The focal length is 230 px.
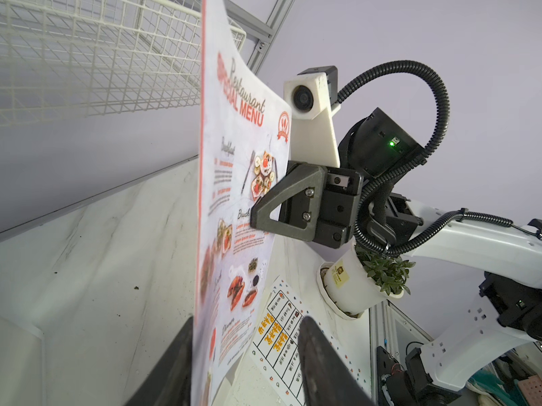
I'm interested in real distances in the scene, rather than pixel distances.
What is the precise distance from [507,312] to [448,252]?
0.156 meters

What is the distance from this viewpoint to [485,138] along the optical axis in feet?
1.915

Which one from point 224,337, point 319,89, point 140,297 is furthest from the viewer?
point 140,297

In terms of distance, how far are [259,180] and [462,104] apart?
2.128 feet

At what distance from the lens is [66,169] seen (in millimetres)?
365

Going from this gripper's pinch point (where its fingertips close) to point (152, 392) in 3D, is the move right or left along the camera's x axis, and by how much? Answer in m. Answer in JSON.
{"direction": "left", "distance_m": 0.024}

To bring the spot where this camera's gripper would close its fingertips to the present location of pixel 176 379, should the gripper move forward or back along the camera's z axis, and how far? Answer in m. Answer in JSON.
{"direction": "back", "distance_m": 0.031}

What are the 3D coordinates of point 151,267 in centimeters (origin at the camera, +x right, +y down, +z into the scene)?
(-23.2, 11.6, 42.4)

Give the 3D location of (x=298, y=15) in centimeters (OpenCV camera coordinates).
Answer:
(7.1, -46.9, 60.7)

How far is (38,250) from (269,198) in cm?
40.8

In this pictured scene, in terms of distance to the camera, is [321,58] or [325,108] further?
[321,58]

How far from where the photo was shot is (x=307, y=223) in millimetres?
210

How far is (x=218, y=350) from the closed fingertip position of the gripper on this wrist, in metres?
0.075

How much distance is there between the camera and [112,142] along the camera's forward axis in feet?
1.368

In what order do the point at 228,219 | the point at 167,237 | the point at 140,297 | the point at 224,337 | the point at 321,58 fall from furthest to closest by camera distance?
the point at 321,58
the point at 167,237
the point at 140,297
the point at 224,337
the point at 228,219

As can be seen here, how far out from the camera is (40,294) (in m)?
0.304

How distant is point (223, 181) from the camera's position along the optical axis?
108 mm

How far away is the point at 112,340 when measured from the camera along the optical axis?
323 millimetres

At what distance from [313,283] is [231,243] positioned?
577 millimetres

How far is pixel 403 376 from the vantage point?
53.0 cm

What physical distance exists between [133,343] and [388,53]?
0.779m

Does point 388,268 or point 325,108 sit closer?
point 325,108

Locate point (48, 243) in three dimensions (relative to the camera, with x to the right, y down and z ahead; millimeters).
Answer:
(-366, 63, 348)

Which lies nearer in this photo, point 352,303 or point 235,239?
point 235,239

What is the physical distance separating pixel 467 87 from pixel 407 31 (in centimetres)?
18.6

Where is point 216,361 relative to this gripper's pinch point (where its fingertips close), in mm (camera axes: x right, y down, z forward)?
(-29, 48, 52)

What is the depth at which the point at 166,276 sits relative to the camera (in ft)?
1.409
